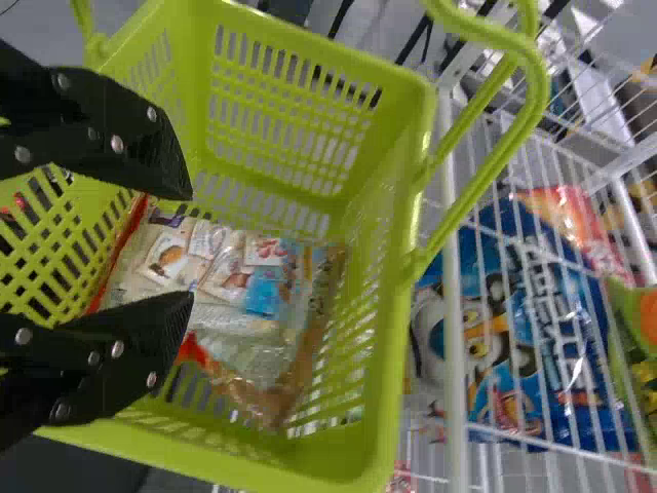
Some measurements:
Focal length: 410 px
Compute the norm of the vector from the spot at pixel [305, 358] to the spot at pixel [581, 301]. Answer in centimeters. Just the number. 27.1
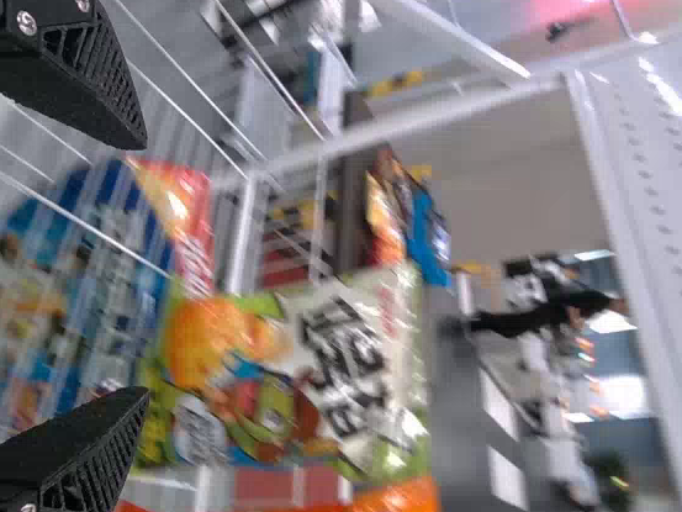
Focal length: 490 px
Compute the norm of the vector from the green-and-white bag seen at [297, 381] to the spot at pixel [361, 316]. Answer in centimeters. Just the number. 6.8
